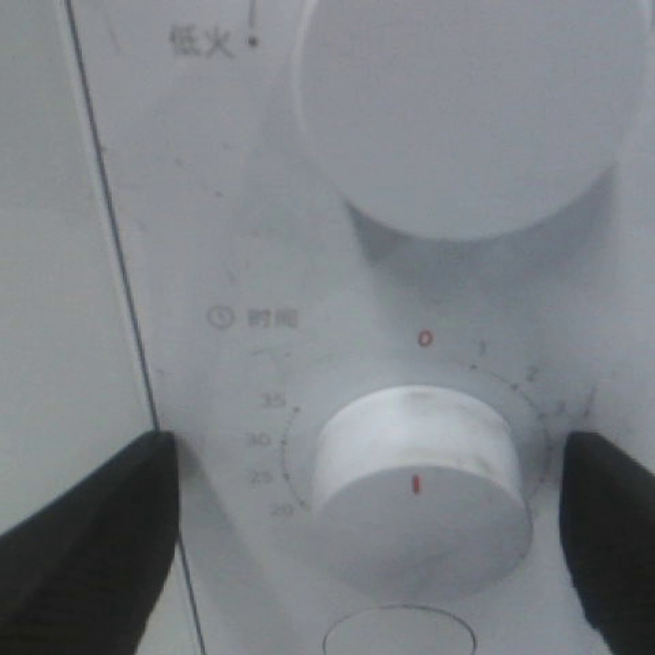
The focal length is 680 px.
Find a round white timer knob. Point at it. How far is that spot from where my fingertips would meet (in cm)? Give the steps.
Where the fingertips would meet: at (372, 479), depth ≈ 12.0 cm
Round white timer knob: at (420, 515), depth ≈ 10.9 cm
Forward = object depth − fingertip depth = 10.9 − 12.0 = -1.1 cm
Right of the fingertips ≈ 0.8 cm
Down from the fingertips ≈ 0.3 cm
Total distance = √(forward² + right² + down²) = √((-1.1)² + 0.8² + 0.3²) = 1.4 cm
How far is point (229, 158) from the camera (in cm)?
9.3
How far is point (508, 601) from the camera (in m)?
0.149
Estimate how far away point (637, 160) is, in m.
0.093
